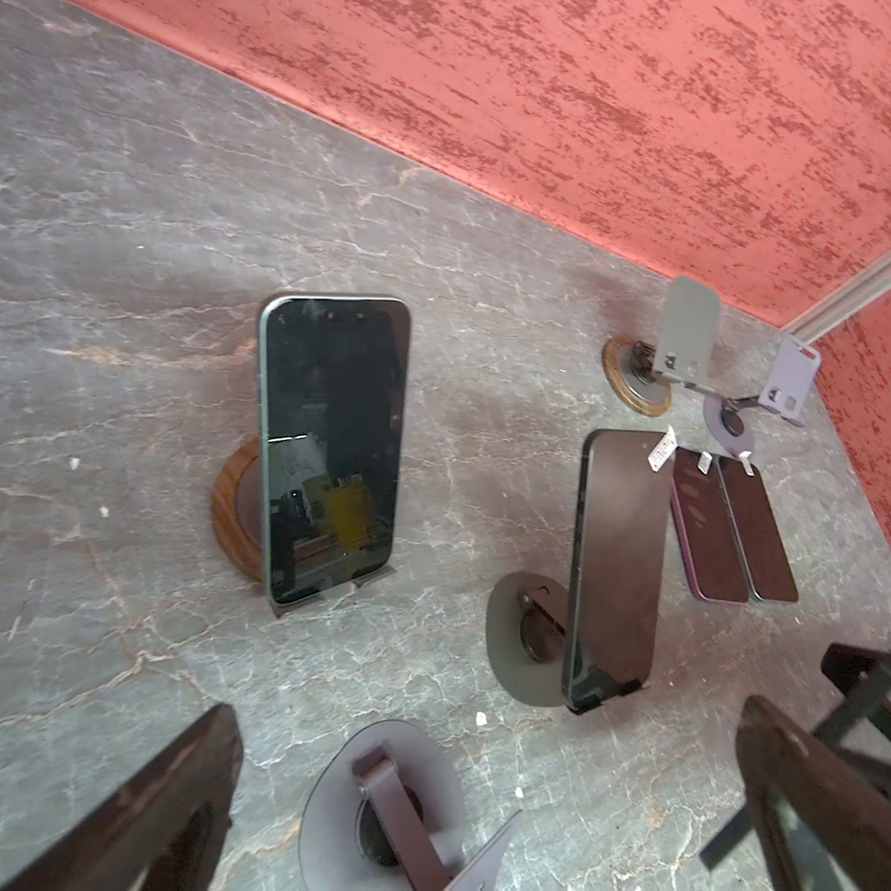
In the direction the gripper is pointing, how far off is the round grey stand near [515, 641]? Projected onto the approach axis, the distance from the fingertips to the round grey stand near [515, 641] comes to 7.3 in.
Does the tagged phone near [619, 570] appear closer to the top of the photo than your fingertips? Yes.
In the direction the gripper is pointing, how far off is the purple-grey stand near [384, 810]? Projected onto the approach axis, the distance from the fingertips to the purple-grey stand near [384, 810] comes to 3.3 in.
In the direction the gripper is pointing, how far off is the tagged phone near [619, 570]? Projected onto the approach axis, the distance from the fingertips to the tagged phone near [619, 570] comes to 6.4 in.
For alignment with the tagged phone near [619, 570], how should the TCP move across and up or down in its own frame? Aligning the claw with the tagged phone near [619, 570] in the gripper's frame takes 3.0 in right and 4.0 in down.
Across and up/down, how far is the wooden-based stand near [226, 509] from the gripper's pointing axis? To line the gripper up with the wooden-based stand near [226, 509] in its own frame, it should move 5.6 in left and 2.7 in down.
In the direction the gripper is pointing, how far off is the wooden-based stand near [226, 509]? Projected onto the approach axis, the distance from the fingertips to the wooden-based stand near [226, 509] comes to 6.9 in.
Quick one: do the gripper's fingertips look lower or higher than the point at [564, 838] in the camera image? In the camera image, the gripper's fingertips appear higher than the point at [564, 838].
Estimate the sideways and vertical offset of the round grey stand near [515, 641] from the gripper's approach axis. In the gripper frame, pointing the fingers straight at the round grey stand near [515, 641] calls for a shift of 0.8 in right and 6.9 in down.
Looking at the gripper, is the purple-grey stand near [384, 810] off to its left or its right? Compared with the jaws, the purple-grey stand near [384, 810] is off to the left.
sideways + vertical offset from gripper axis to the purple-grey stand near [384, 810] To line the gripper up with the purple-grey stand near [384, 810] in its own frame, it should move 1.9 in left and 6.8 in down.
